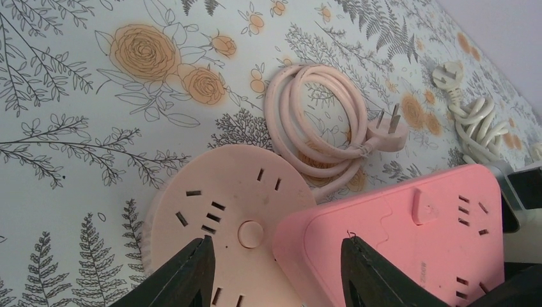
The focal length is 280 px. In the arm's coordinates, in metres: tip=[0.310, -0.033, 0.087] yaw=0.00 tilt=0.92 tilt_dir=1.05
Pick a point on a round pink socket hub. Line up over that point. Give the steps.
Round pink socket hub: pixel (238, 188)
Spot straight below the gripper: (225, 250)
Error right in the picture: about 0.005 m
Error up in the picture: about 0.030 m
Picture right, in the arm's axes = (cos(yaw), sin(yaw)) = (cos(0.00), sin(0.00)) = (1.000, 0.000)
Picture up, in the arm's axes = (-sin(yaw), cos(yaw)) = (0.000, 1.000)
Move = error right * picture right + error up * picture up = 0.005 * (1.000, 0.000) + 0.030 * (0.000, 1.000) = (0.005, 0.030) m
New position = tip + move = (0.310, -0.033) + (0.005, 0.030) = (0.315, -0.003) m
Length of the move = sqrt(0.005^2 + 0.030^2) = 0.030 m
Lined up already (within 0.02 m)? 0.030 >= 0.02, so no
